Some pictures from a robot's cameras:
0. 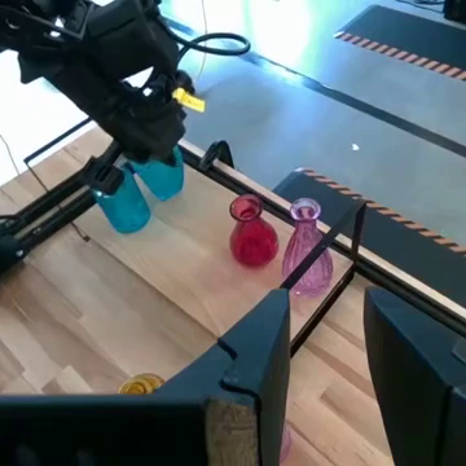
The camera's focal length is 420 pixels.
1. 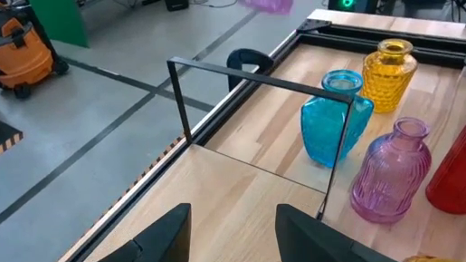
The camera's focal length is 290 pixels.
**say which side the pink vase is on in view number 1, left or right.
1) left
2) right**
2

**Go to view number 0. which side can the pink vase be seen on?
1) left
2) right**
2

